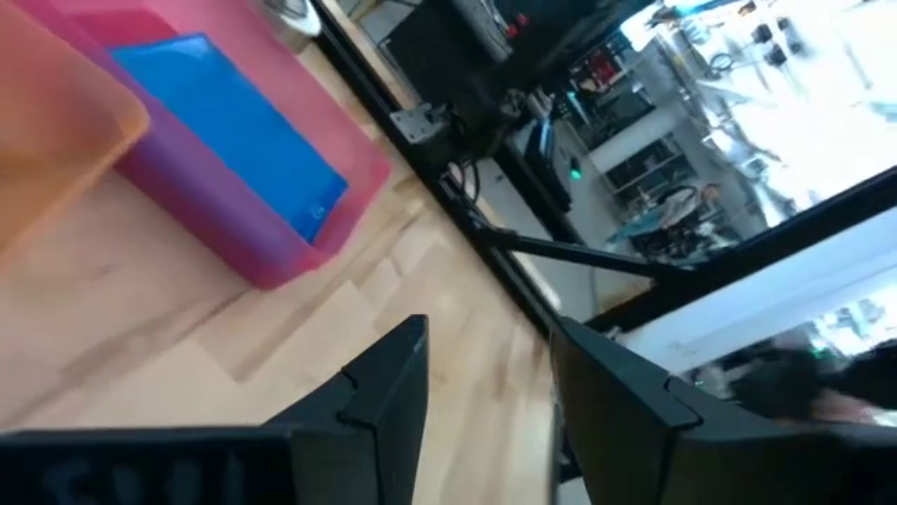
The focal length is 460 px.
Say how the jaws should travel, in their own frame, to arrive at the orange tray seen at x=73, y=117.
9in left, 2in up and 7in forward.
